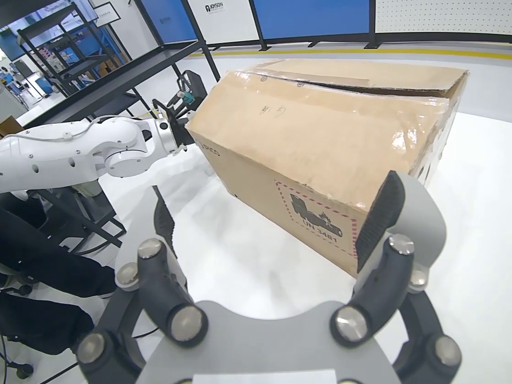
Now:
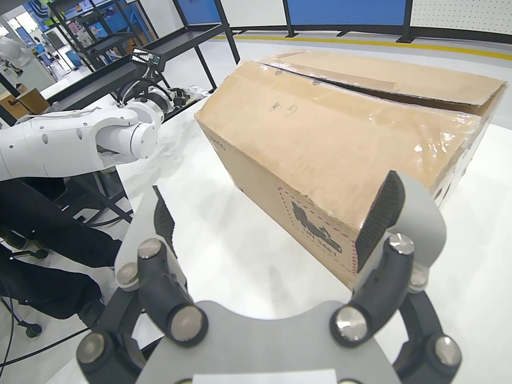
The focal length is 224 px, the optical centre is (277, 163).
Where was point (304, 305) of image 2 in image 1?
[310, 298]
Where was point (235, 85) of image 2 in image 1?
[223, 94]
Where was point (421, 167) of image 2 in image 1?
[404, 146]
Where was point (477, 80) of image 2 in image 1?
[441, 71]
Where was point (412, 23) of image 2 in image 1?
[377, 30]
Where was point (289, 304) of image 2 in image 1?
[296, 298]
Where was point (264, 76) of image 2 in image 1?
[250, 83]
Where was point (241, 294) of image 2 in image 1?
[247, 296]
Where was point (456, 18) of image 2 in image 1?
[417, 22]
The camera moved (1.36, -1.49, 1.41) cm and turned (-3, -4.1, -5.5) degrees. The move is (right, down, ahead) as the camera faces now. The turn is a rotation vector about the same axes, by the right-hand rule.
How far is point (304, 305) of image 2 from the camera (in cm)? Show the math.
Same point in image 1: (310, 298)
Lens distortion: small
Corrected for the turn = (310, 298) rotated by (3, 4.1, 5.5) degrees = (313, 287)
Disparity in y = 287 − 305 = -18 px
Pixels from centre = 287 − 163 = 124 px
Depth = (focal length × move down − pixels from centre × move ahead) ÷ disparity = (224 × (-1.49) − 124 × 1.41) ÷ (-18) = (-333.76 − 174.84) ÷ (-18) = -508.6 ÷ (-18) = 28.3 cm
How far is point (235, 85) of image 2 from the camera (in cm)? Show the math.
Same point in image 1: (223, 94)
Lens distortion: small
Corrected for the turn = (223, 94) rotated by (3, 4.1, 5.5) degrees = (246, 78)
Disparity in x = 246 − 235 = 11 px
Pixels from centre = 246 − 277 = -31 px
Depth = (focal length × move right − pixels from centre × move ahead) ÷ disparity = (224 × 1.36 − (-31) × 1.41) ÷ 11 = (304.64 − (-43.71)) ÷ 11 = 348.35 ÷ 11 = 31.7 cm
